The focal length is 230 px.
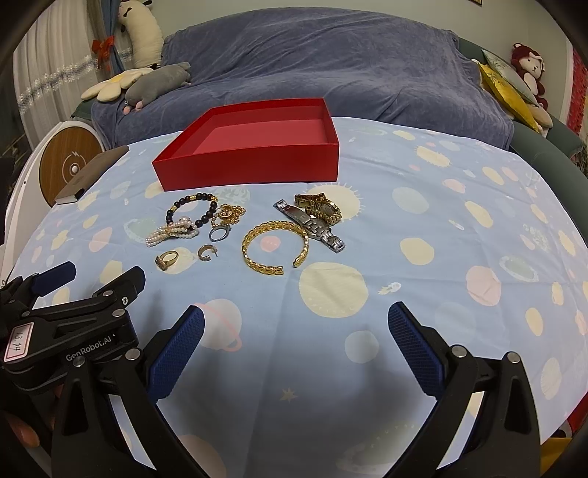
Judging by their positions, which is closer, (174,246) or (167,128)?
(174,246)

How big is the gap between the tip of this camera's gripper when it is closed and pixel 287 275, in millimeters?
53

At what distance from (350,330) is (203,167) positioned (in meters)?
0.24

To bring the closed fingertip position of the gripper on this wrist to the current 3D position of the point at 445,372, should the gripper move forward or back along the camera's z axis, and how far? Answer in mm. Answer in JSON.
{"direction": "back", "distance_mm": 74}

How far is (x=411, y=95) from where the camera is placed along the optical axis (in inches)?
27.59

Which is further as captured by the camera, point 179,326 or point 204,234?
point 204,234

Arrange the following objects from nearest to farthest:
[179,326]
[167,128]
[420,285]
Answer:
[179,326], [420,285], [167,128]

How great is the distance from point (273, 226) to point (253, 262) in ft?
0.16

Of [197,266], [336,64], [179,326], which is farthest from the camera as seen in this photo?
[336,64]

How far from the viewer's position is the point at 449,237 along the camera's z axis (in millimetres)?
197

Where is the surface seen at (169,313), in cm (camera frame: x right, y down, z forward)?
(-10.3, 6.1, 16.0)

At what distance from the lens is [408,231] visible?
0.679 ft

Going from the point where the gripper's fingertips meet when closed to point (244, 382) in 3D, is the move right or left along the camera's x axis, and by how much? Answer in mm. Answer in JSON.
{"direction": "left", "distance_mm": 34}

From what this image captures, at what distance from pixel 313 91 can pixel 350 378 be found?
90.3 centimetres

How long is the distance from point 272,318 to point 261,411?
0.227ft

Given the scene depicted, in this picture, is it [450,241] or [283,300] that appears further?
[450,241]

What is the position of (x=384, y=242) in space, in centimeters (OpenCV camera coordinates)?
(8.4, 0.3, 19.9)

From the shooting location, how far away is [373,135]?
36.0cm

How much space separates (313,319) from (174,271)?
132 millimetres

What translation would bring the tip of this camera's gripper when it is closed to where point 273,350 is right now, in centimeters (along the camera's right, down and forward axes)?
(-1.5, 3.9, 1.1)

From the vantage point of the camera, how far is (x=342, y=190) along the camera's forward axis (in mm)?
254

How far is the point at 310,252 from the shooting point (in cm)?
19.6

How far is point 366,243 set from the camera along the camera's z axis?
0.20m

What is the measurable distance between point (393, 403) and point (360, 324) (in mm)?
64

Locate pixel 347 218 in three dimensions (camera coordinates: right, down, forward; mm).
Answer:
(53, -20, 223)

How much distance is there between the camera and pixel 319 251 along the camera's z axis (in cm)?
19.7

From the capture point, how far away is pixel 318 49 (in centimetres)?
89.0
